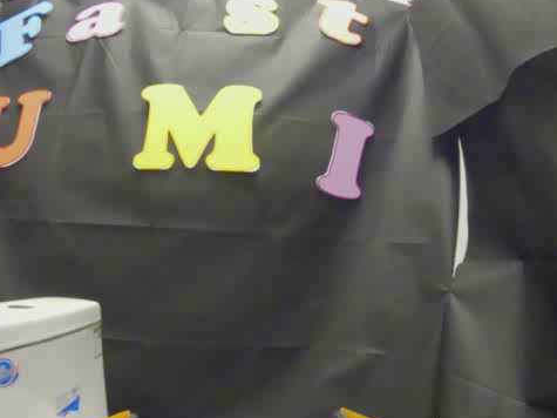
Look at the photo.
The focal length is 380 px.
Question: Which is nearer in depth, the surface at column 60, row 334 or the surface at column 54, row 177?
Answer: surface at column 60, row 334

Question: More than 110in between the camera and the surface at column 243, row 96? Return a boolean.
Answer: False

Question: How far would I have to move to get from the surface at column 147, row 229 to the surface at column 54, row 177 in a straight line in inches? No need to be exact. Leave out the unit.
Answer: 15

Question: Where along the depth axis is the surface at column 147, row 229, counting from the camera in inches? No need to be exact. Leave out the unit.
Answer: 44

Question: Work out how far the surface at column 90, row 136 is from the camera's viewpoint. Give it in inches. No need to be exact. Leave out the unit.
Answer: 44

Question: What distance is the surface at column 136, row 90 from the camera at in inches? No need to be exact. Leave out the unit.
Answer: 46

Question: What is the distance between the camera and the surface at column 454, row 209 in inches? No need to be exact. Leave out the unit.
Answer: 44

